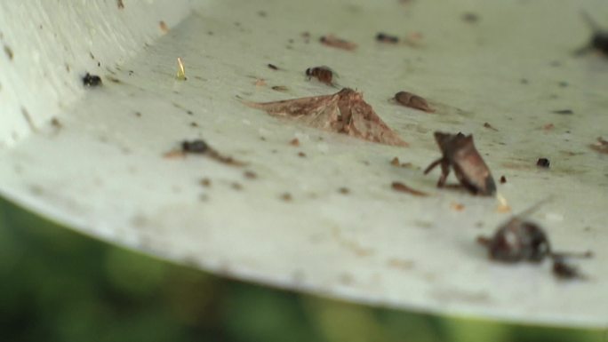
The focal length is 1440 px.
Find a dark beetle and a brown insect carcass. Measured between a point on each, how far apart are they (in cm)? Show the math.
Dark beetle: at (528, 246), depth ~ 14.9 cm
Brown insect carcass: at (336, 115), depth ~ 17.9 cm
Difference across the image ~ 2.4 cm
Depth difference = 17.9 - 14.9 = 3.0 cm
Total distance = sqrt(difference across the image**2 + depth difference**2) = sqrt(2.4**2 + 3.0**2) = 3.8 cm
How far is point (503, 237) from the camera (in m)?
0.148
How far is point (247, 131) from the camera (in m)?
0.170
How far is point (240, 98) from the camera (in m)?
0.183
